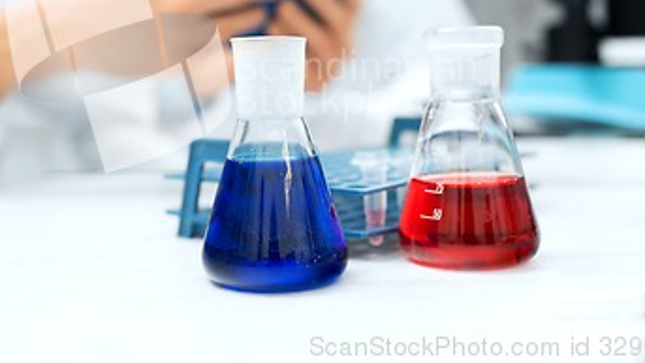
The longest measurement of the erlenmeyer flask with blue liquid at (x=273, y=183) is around 10.6 centimetres.
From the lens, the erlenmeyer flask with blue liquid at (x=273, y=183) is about 48.2 centimetres away.
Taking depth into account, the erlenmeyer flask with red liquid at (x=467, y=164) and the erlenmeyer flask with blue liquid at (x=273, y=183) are 10.6 centimetres apart.
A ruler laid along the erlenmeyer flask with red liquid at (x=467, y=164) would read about 10.6 centimetres.
